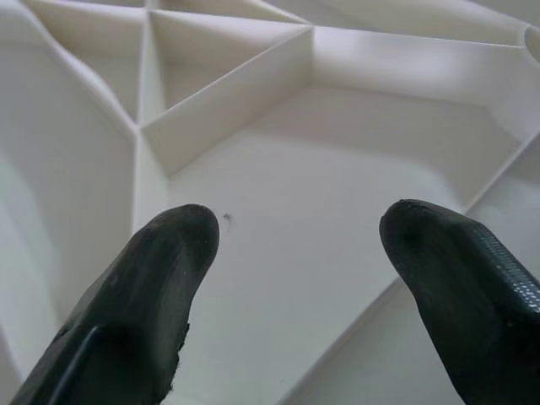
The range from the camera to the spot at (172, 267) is 6.8cm.
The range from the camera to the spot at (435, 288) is 7.6cm.
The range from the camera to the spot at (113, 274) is 6.2cm.
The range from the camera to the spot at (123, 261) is 6.5cm.
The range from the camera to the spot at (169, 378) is 7.0cm.
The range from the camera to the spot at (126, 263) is 6.4cm.
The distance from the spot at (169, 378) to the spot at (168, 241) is 2.8cm.
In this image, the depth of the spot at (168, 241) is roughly 7.2cm.
